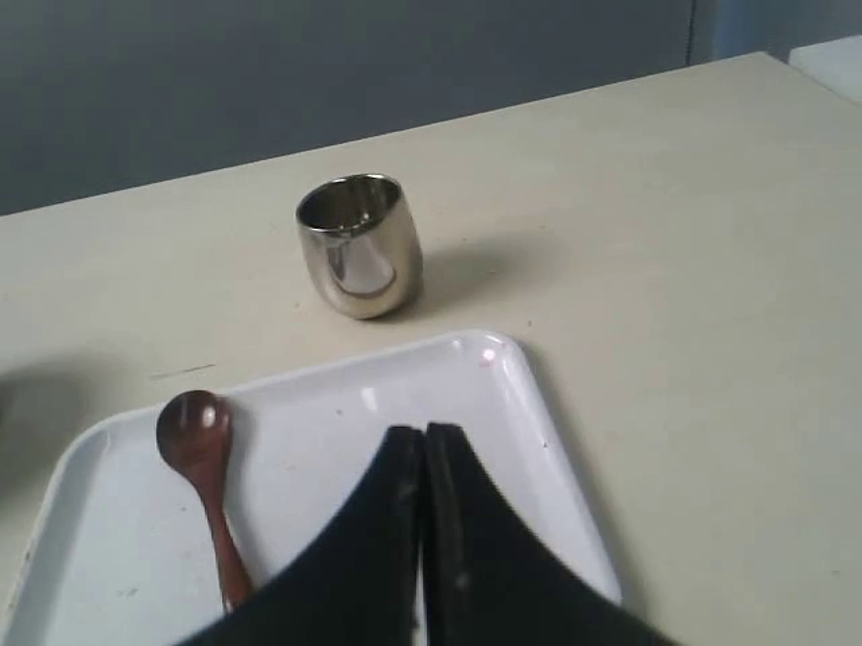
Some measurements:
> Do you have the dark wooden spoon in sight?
Yes.
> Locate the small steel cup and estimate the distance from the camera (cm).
<358, 245>, 38.1 cm
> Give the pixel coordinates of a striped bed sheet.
Striped bed sheet not found.
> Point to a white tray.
<445, 377>
